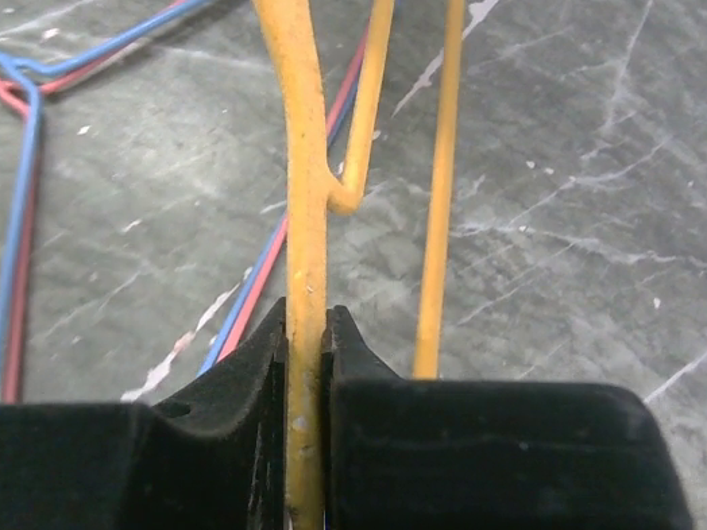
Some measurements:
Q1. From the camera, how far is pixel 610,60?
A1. 300 millimetres.

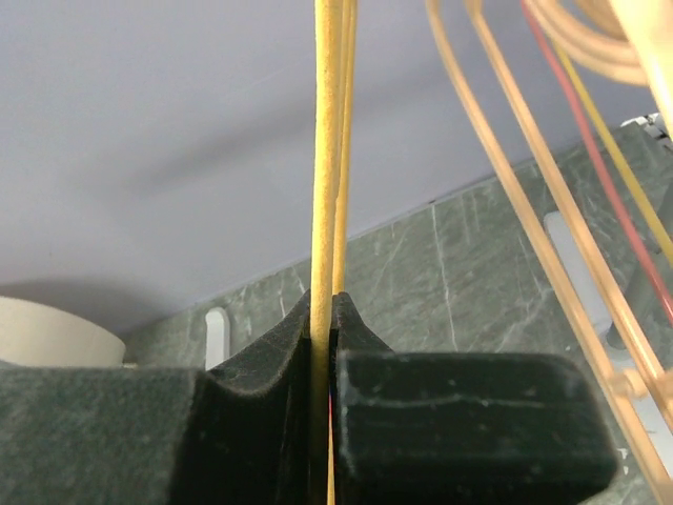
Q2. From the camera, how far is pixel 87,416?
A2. 33 millimetres.

